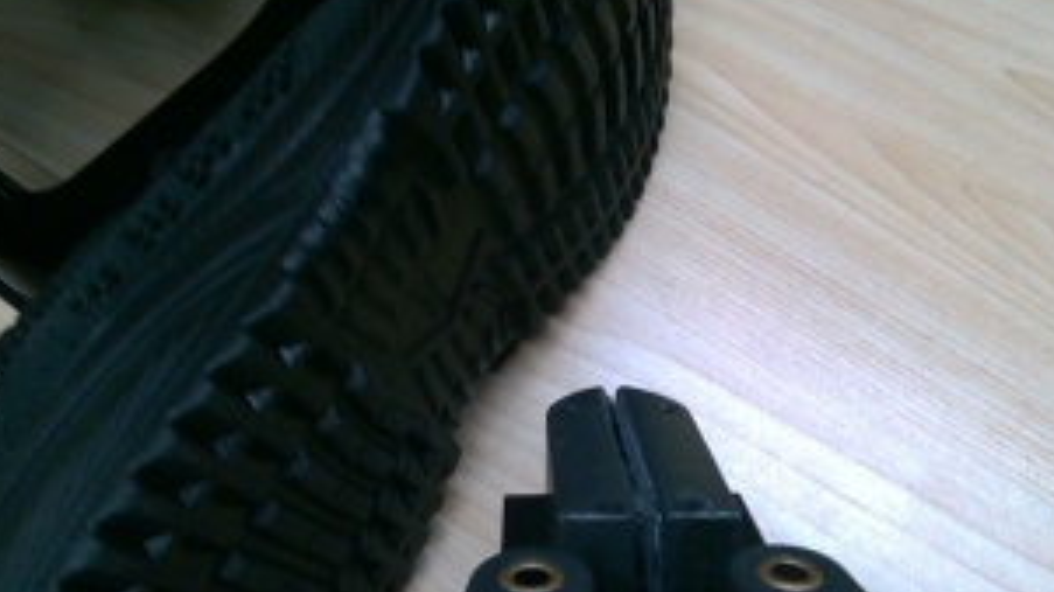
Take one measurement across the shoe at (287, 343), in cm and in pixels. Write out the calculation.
True size ≈ 9.1 cm
Edge pixels: (152, 189), (433, 510)
Size in pixels = √((433 - 152)² + (510 - 189)²) = 427 px
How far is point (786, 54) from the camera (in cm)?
26.5
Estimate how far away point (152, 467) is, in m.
0.114
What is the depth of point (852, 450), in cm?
20.3
